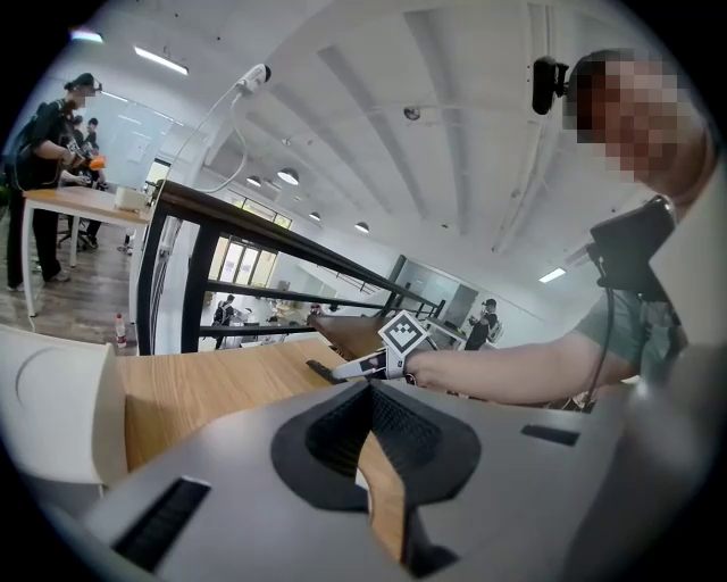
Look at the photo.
[request] I need the actual distance from the point at column 387, row 259 to the point at column 402, row 171, not the on-screen one. (Unit: m)
[reply] approx. 3.42 metres
[request] Is the distance from the camera to the point at column 486, row 231 smaller than the distance from the camera to the point at column 342, row 181?
[reply] yes
[request] Estimate the distance from the camera to the point at column 387, row 259. (Unit: m)
[reply] approx. 6.61 metres
[request] In this photo, does the point at column 435, row 223 lie less than 4 metres from the point the shot was taken from?
[reply] no
[request] What depth does the camera see the point at column 402, row 171 at in m?
[reply] approx. 3.61 metres
[request] Let me know the depth of the point at column 303, row 147. (Unit: m)
[reply] approx. 3.76 metres
[request] what depth is the point at column 493, row 281 at
(Unit: m)
[reply] approx. 4.61 metres
